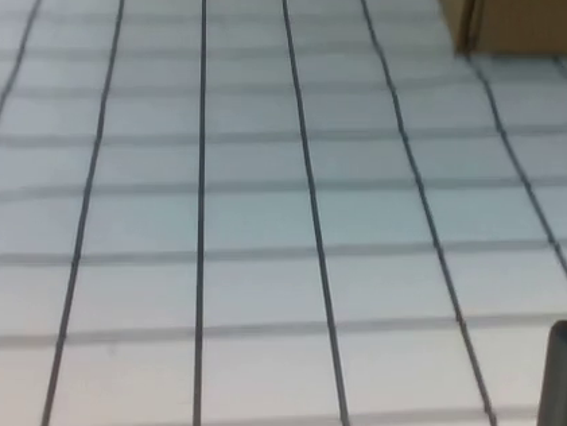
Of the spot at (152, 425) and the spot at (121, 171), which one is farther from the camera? The spot at (121, 171) is further.
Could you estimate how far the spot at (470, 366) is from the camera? It's 11.3in away.
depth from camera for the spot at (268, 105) 16.2in, roughly.
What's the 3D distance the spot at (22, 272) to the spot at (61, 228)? Looks like 1.1in.
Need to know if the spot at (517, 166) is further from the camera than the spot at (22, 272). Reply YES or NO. YES.
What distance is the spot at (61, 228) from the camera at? It's roughly 13.5in from the lens.
